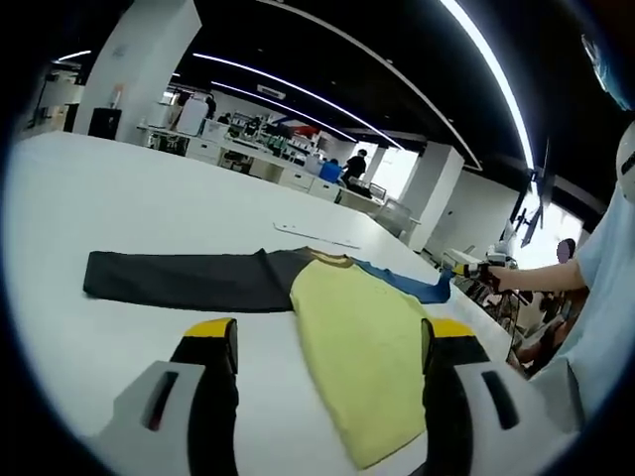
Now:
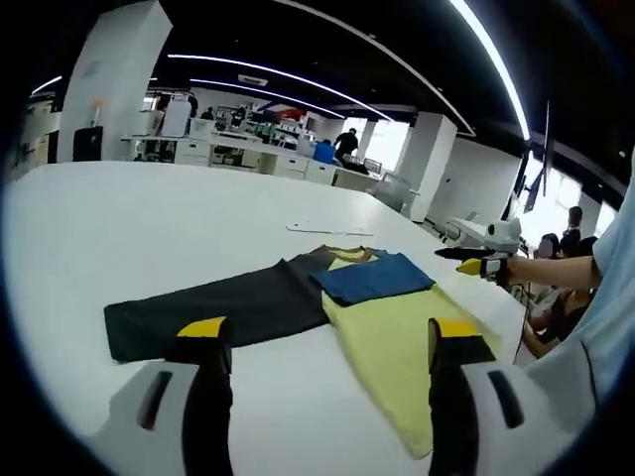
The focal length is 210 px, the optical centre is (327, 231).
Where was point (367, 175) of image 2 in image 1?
[370, 199]
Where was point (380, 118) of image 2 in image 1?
[390, 145]
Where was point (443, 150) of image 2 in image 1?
[448, 181]
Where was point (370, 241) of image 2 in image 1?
[355, 252]
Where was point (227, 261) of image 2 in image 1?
[211, 242]
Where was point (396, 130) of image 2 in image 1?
[405, 159]
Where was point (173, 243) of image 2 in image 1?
[165, 218]
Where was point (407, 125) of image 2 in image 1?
[416, 154]
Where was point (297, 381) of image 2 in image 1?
[246, 356]
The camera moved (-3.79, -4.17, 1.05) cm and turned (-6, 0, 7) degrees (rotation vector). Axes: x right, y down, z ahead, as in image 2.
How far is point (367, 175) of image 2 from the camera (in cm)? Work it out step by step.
In image 1: (370, 199)
Lens distortion: small
With the camera's turn undone = (370, 199) rotated by (6, 0, -7) degrees = (365, 171)
Disparity in y = 171 - 175 = -4 px, too small to triangulate
Depth by eye: about 299.5 cm
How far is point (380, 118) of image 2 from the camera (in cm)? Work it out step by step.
In image 1: (390, 145)
Lens distortion: too large to triangulate
Depth by eye: about 567.4 cm
